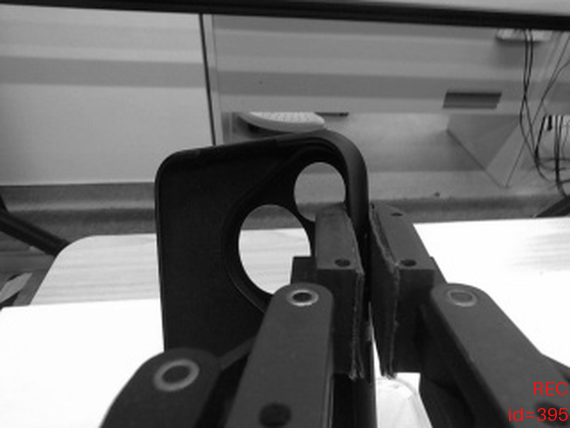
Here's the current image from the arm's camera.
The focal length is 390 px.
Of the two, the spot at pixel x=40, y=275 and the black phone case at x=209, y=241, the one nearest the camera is the black phone case at x=209, y=241.
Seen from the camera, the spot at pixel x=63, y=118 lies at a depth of 1.3 metres.
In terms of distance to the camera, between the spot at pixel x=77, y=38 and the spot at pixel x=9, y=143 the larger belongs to the spot at pixel x=9, y=143.
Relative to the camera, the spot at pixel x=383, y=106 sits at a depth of 1.3 metres.
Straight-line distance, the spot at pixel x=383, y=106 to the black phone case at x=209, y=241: 1.3 metres.
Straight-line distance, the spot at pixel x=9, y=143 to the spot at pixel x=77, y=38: 0.4 metres.
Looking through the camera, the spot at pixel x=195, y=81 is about 1.2 metres away.
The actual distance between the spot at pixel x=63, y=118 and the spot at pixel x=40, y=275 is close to 0.5 metres.
